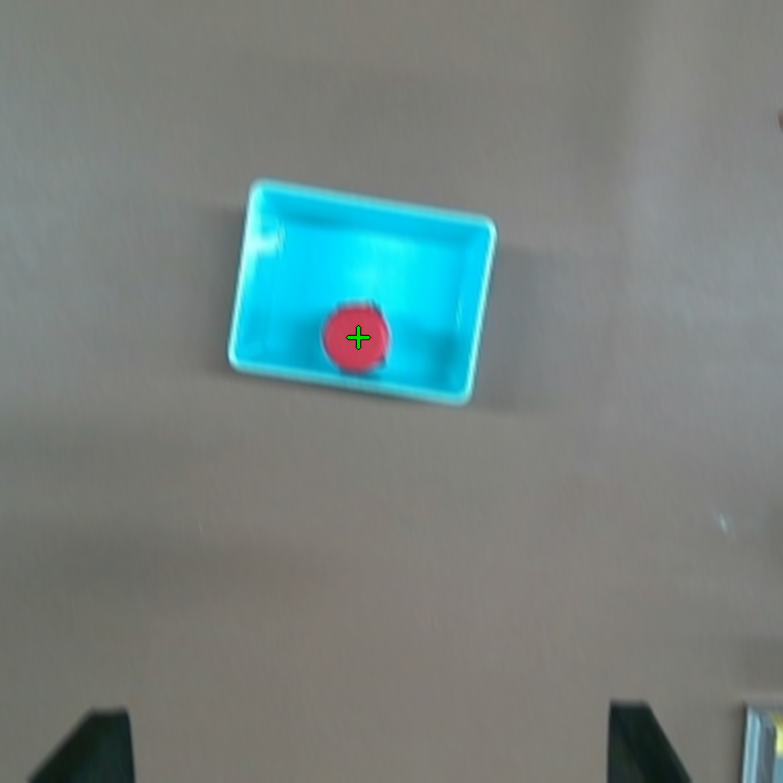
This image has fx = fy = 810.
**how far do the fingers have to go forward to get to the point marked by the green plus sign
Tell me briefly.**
Something like 0.301 m.

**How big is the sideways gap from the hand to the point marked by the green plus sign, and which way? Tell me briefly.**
It comes to 0.029 m to the left.

